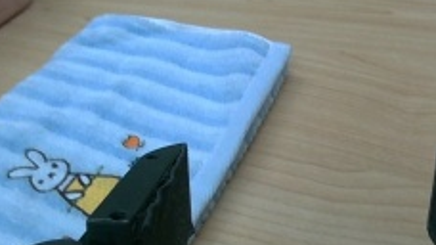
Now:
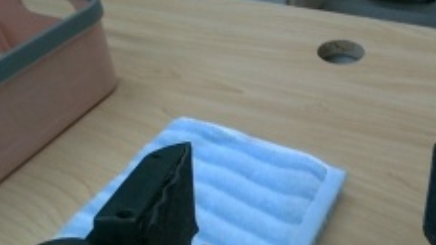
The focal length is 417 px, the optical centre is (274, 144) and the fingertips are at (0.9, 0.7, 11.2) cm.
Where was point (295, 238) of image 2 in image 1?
[235, 115]
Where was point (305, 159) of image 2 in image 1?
[243, 37]
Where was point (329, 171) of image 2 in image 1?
[272, 45]
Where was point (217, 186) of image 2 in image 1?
[144, 76]
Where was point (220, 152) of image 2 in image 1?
[148, 43]
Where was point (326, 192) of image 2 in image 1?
[269, 66]
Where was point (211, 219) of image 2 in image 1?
[138, 107]
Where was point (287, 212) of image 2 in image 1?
[226, 92]
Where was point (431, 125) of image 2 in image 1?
[386, 4]
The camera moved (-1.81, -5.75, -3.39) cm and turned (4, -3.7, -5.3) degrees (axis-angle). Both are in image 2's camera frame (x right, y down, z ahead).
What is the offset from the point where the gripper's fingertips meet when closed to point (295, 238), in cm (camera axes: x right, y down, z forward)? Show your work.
Same point in image 1: (235, 115)
Lens distortion: small
Without the rotation = (235, 115) rotated by (-4, 3.7, 5.3) degrees = (264, 142)
Disparity in y = 142 - 238 = -96 px
Pixels from centre = 142 - 144 = -2 px
Depth = (focal length · move down - pixels from centre · move ahead) / disparity = (417 · (-5.75) - (-2) · (-3.39)) / (-96) = (-2397.75 - 6.78) / (-96) = -2404.53 / (-96) = 25.0 cm
Right of the camera = (x - centre x) · depth / focal length = (295 - 274) · 25.0 / 417 = 1.3 cm
Down from the camera = (y - centre y) · depth / focal length = (238 - 144) · 25.0 / 417 = 5.6 cm
Offset = (right, down, depth) - fingertips = (1.3, 5.6, 25.0) - (0.9, 0.7, 11.2) = (0.4, 4.9, 13.8) cm
Between the fingers? no
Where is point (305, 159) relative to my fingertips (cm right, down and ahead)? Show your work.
Same point in image 1: (243, 37)
Lens distortion: small
Without the rotation = (243, 37) rotated by (-4, 3.7, 5.3) degrees = (279, 67)
Disparity in y = 67 - 159 = -92 px
Pixels from centre = 67 - 144 = -77 px
Depth = (focal length · move down - pixels from centre · move ahead) / disparity = (417 · (-5.75) - (-77) · (-3.39)) / (-92) = (-2397.75 - 261.03) / (-92) = -2658.78 / (-92) = 28.9 cm
Right of the camera = (x - centre x) · depth / focal length = (305 - 274) · 28.9 / 417 = 2.1 cm
Down from the camera = (y - centre y) · depth / focal length = (159 - 144) · 28.9 / 417 = 1.0 cm
Offset = (right, down, depth) - fingertips = (2.1, 1.0, 28.9) - (0.9, 0.7, 11.2) = (1.2, 0.3, 17.7) cm
Between the fingers? no
